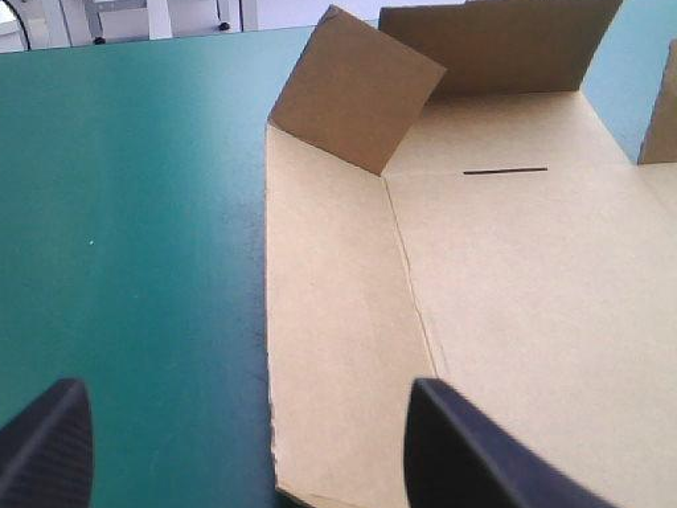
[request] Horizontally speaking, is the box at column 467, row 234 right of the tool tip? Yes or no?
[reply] yes
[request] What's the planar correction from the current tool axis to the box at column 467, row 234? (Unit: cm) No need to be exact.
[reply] Right 14 centimetres / down 7 centimetres.
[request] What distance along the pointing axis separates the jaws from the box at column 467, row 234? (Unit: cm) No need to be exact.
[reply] Roughly 30 centimetres.
